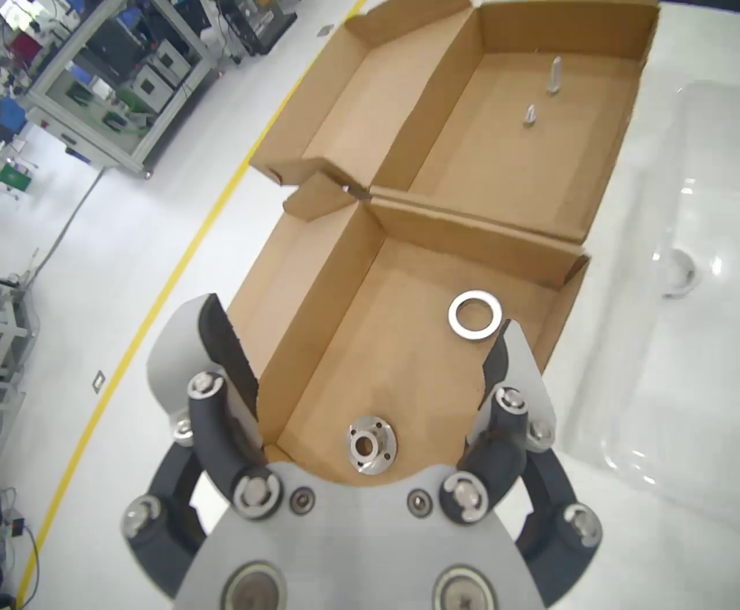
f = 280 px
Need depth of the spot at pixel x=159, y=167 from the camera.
That's 2.19 m.
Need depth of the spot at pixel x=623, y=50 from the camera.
It's roughly 0.29 m from the lens.
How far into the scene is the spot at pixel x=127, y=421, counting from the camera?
The depth is 1.45 m.
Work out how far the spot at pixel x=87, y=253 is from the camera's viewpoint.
Roughly 2.23 m from the viewpoint.
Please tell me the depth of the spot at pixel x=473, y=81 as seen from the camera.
Looks like 0.39 m.
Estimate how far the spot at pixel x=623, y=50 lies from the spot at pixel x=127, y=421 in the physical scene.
approx 2.18 m
